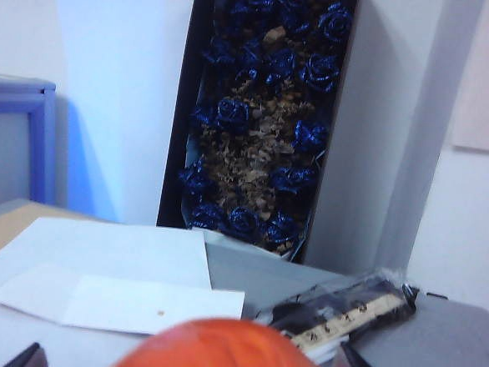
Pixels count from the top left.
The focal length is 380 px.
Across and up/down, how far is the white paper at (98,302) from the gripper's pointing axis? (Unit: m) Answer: Left: 0.069 m, down: 0.089 m.
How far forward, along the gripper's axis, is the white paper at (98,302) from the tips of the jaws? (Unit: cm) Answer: 9.7 cm.
